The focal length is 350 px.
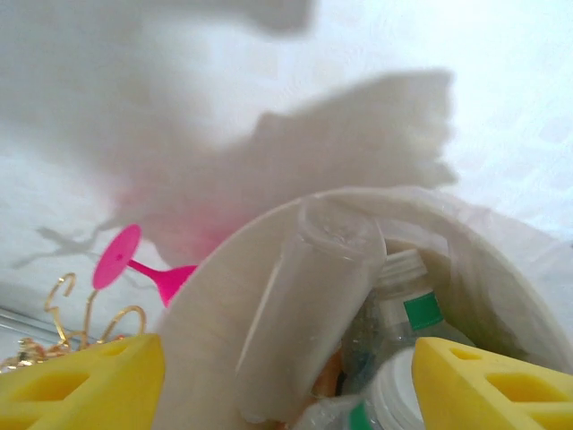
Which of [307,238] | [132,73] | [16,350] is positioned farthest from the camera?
[16,350]

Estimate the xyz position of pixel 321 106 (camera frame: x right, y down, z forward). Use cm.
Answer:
(2.7, -8.5, 26.9)

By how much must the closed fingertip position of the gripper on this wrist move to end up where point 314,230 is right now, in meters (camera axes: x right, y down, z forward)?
(0.016, -0.029, 0.110)

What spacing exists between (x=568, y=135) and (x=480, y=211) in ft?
0.607

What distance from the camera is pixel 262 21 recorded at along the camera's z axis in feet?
0.723

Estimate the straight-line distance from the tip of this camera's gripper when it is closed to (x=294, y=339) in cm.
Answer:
15.5

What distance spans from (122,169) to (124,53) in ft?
0.415

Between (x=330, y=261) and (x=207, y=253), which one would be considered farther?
(x=207, y=253)

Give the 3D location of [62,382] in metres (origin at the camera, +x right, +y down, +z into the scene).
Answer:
(-0.046, 0.034, 0.072)

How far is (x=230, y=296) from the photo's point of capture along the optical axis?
0.897 feet

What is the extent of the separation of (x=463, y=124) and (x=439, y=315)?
0.153 metres

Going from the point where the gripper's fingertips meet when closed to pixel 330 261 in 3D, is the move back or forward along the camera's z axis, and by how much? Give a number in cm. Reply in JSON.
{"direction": "forward", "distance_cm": 11.1}

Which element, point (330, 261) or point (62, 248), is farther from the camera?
point (62, 248)

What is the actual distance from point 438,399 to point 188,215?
34.7cm

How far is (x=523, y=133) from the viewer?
27.9cm

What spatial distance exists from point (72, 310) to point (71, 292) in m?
0.104

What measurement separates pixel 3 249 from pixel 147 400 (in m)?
0.537

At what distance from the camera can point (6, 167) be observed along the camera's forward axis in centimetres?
34.2

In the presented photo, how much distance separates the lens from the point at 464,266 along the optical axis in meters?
0.207

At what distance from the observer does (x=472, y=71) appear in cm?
24.1

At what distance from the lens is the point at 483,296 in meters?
0.198

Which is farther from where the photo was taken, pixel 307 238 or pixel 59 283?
pixel 59 283

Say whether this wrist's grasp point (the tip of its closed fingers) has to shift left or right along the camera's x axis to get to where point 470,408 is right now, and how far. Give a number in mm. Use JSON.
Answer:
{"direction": "right", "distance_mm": 34}

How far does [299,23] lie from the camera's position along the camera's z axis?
0.220 meters

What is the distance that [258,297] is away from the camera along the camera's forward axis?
283 mm

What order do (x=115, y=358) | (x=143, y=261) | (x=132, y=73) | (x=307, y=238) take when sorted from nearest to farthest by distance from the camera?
(x=115, y=358)
(x=307, y=238)
(x=132, y=73)
(x=143, y=261)

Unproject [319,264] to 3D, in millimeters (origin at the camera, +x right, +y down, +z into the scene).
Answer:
(19, 27, 207)
